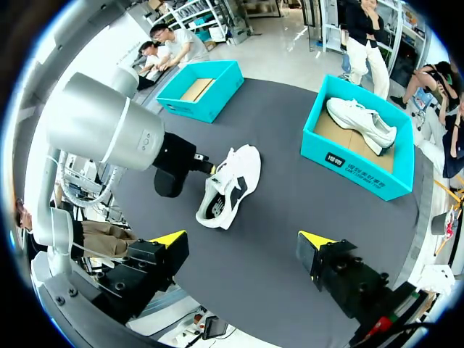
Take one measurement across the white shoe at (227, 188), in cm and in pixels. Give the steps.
Real size: about 28.1 cm
Opposite edges: (203, 224), (255, 148)
Size in pixels = sqrt((255 - 203)^2 + (224 - 148)^2) = 92 px
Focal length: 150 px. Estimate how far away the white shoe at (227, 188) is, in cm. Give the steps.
Depth = focal length * real size / size in pixels = 150 * 28.1 / 92 = 45.8 cm
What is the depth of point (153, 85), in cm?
106.3
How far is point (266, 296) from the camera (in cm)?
37.3
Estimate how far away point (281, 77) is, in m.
1.636
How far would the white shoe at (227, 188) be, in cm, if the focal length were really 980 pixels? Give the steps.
Depth = focal length * real size / size in pixels = 980 * 28.1 / 92 = 299.3 cm
